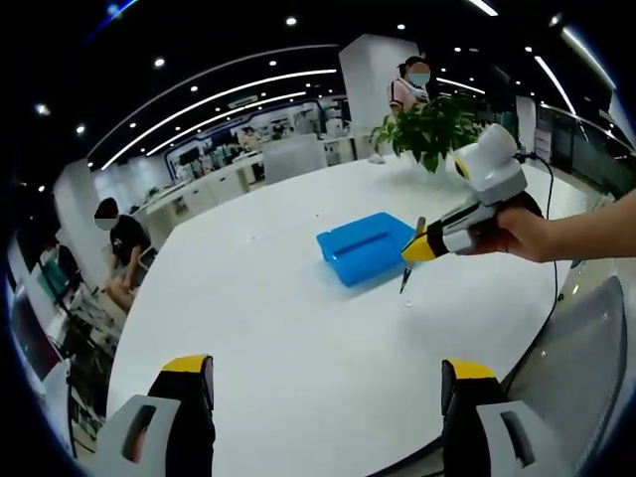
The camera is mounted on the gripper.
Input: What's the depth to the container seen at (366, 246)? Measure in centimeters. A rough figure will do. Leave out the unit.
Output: 44
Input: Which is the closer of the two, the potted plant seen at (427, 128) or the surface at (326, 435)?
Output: surface at (326, 435)
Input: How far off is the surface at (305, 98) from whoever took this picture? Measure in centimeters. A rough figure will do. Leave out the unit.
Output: 413
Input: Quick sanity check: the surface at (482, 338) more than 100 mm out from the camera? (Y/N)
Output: Y
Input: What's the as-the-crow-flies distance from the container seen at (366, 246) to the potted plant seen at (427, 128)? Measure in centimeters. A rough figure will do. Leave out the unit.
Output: 44
